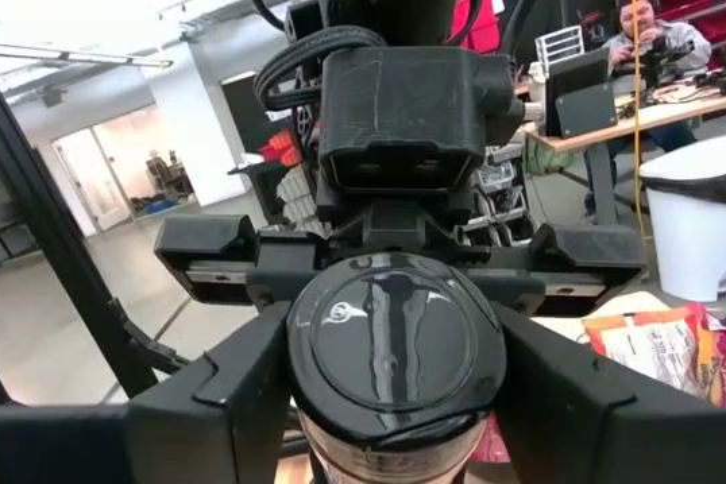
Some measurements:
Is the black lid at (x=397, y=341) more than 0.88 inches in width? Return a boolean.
true
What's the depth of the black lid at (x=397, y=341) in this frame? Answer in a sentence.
The black lid at (x=397, y=341) has a depth from the camera of 3.3 inches.
